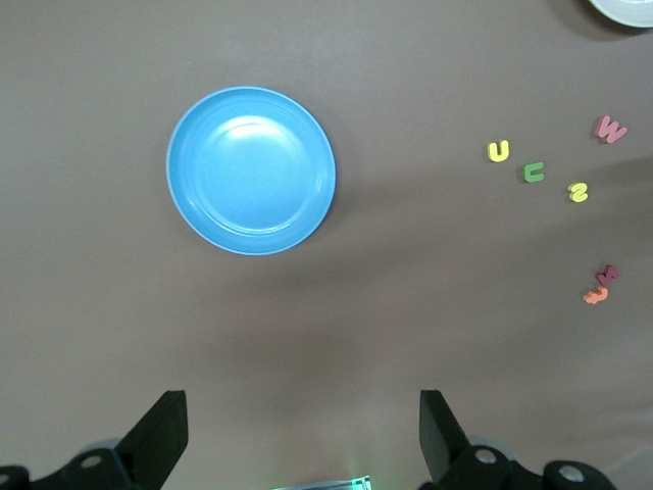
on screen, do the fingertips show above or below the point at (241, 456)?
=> above
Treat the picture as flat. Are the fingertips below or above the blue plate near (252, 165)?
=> below
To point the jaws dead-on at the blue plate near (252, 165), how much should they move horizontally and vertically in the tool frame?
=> left: 3.3 inches / up: 5.3 inches
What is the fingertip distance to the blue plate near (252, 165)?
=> about 14.3 inches
